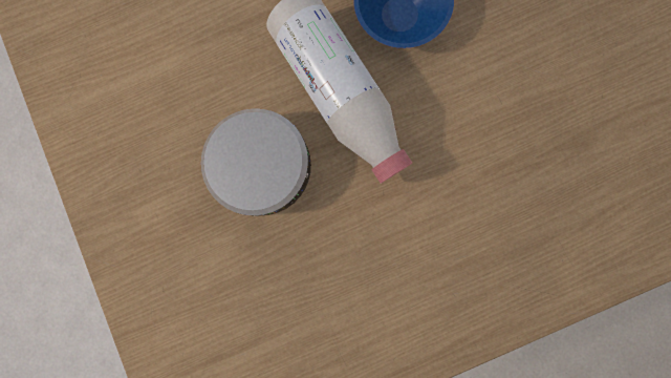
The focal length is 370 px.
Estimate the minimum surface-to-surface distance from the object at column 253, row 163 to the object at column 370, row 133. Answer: 2.3 centimeters
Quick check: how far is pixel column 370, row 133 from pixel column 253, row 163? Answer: 9.3 centimeters
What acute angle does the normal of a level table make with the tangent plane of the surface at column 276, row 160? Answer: 90°
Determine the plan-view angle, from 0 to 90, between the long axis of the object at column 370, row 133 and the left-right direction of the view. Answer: 58°
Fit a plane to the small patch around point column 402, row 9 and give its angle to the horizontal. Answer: 0°
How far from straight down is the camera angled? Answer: 5°
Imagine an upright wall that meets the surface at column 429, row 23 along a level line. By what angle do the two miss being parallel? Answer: 44°
